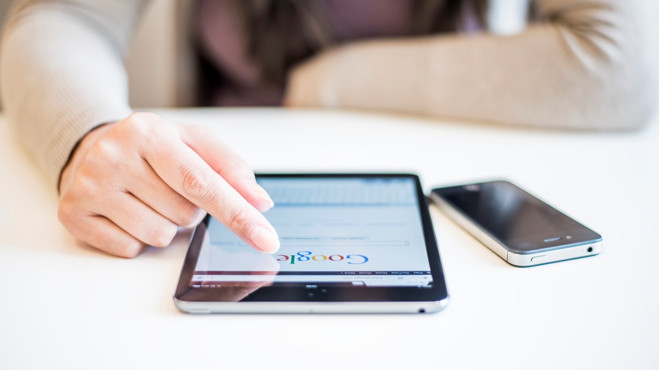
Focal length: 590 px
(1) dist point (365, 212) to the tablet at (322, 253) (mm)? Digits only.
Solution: 54
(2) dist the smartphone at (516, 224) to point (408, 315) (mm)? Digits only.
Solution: 103
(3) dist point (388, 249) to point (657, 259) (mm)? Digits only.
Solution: 151
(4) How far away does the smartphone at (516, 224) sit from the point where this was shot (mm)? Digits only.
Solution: 350
